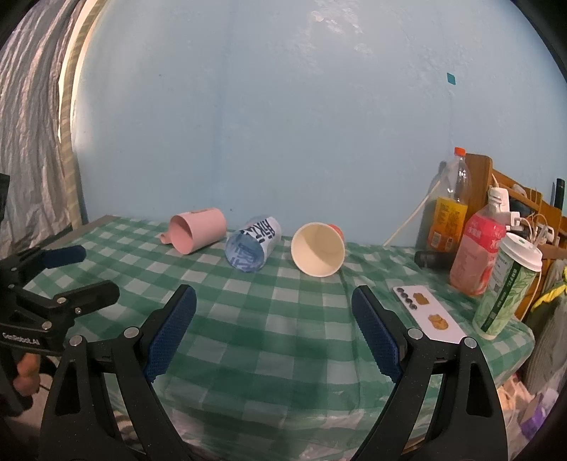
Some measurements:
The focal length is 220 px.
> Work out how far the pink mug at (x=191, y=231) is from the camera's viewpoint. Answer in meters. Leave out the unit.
0.349
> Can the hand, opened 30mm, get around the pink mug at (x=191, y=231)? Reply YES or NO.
NO
